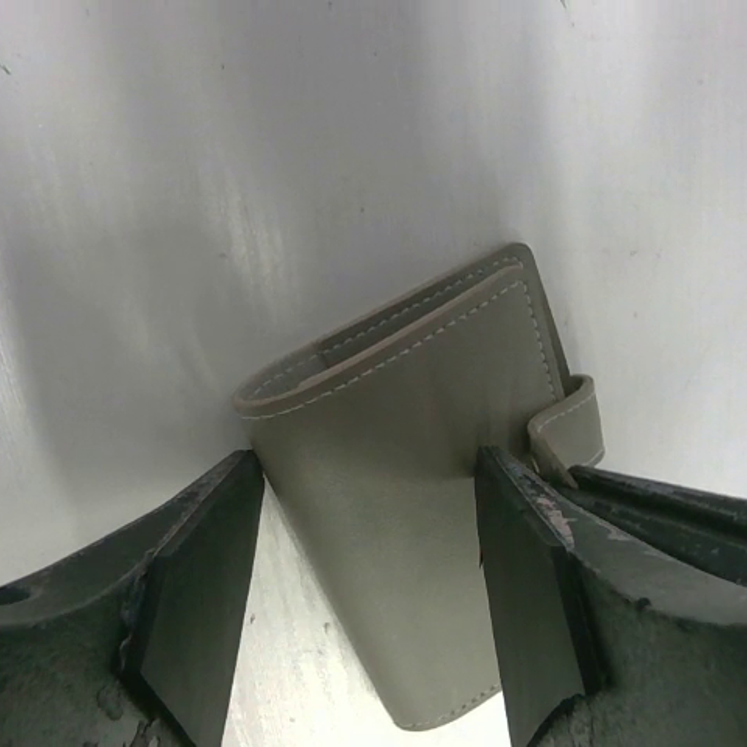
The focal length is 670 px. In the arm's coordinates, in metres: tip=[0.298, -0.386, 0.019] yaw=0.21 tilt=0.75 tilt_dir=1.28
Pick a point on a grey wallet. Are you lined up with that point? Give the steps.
Grey wallet: at (438, 380)
Going straight down, the gripper lands at: (364, 459)
Offset right in the picture ≈ 0.015 m
Offset up in the picture ≈ 0.018 m
Picture right, in the arm's axes = (cos(yaw), sin(yaw)) = (cos(0.21), sin(0.21)) = (0.978, 0.208)
Picture up, in the arm's axes = (-sin(yaw), cos(yaw)) = (-0.208, 0.978)
Move = offset right × picture right + offset up × picture up = 0.015 × (0.978, 0.208) + 0.018 × (-0.208, 0.978) = (0.011, 0.021) m
Target = tip + move = (0.298, -0.386) + (0.011, 0.021) = (0.309, -0.365) m
Length of the move = √(0.011² + 0.021²) = 0.024 m
Lined up (within 0.02 m)? 0.024 ≥ 0.02, so no
